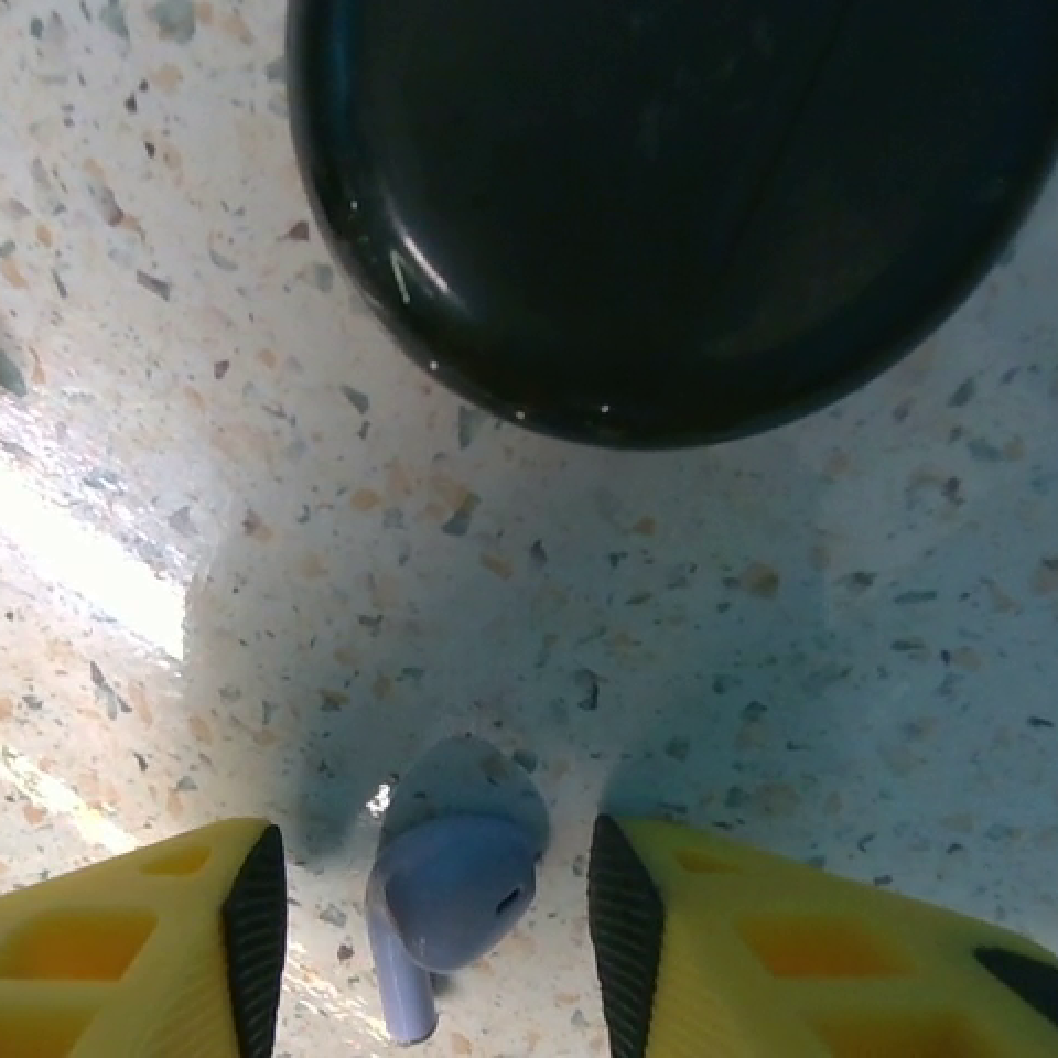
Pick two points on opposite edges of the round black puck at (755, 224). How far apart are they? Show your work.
Physical span ≈ 4.5 cm
Opposite edges: (320, 224), (1021, 224)
Span in pixels = 1021 - 320 = 701 px
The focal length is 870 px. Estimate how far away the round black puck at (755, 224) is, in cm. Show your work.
Distance from the camera = focal length * physical span / span in pixels = 870 * 4.5 / 701 = 5.6 cm
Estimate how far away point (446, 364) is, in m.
0.061
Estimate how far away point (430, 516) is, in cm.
8.2
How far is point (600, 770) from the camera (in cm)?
9.0
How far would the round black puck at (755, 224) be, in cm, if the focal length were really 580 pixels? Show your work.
Distance from the camera = focal length * physical span / span in pixels = 580 * 4.5 / 701 = 3.7 cm
